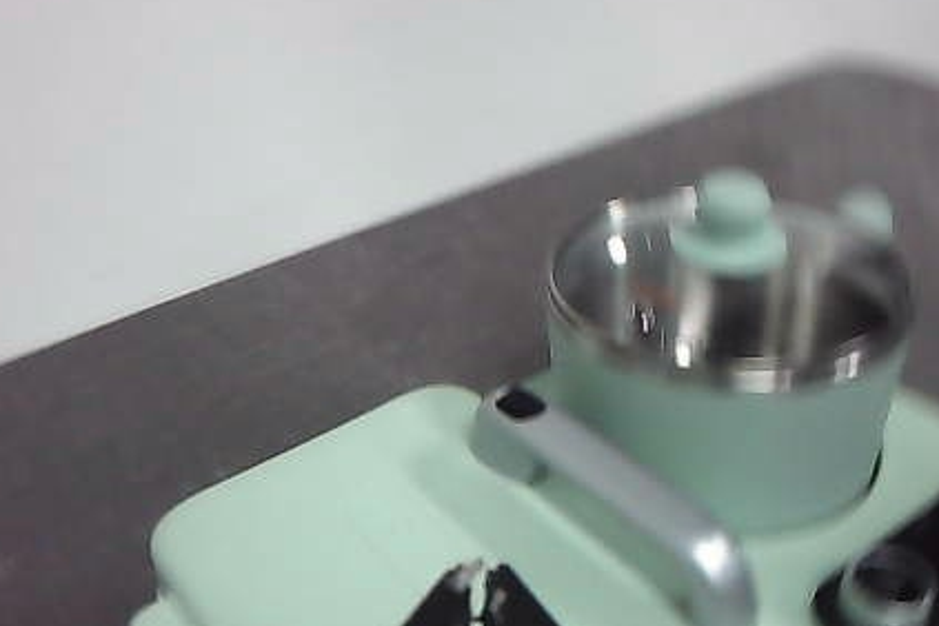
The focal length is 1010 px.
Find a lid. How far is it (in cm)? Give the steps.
Location: (724, 285)
Endpoints: (557, 249), (912, 309)
Apparent size = sqrt((912 - 557)^2 + (309 - 249)^2) = 360 px
Actual size: about 15.7 cm
Distance = focal length * actual size / apparent size = 1010 * 15.7 / 360 = 44.0 cm
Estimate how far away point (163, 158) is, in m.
0.706
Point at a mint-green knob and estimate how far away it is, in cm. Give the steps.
Location: (735, 236)
Endpoints: (729, 169), (729, 274)
Apparent size = 274 - 169 = 105 px
Actual size: about 4.7 cm
Distance = focal length * actual size / apparent size = 1010 * 4.7 / 105 = 45.2 cm
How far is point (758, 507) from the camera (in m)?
0.421
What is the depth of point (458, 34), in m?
0.808
